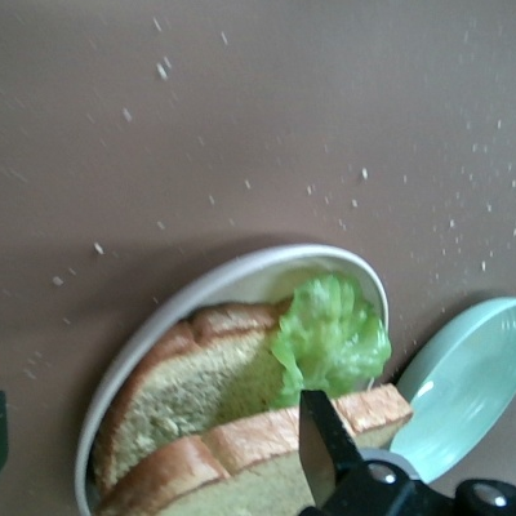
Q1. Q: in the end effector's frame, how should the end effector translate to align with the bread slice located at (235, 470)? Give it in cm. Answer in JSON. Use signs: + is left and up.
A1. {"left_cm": -2.9, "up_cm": -3.8}

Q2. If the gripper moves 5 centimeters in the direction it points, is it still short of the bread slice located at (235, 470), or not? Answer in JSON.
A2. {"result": false}

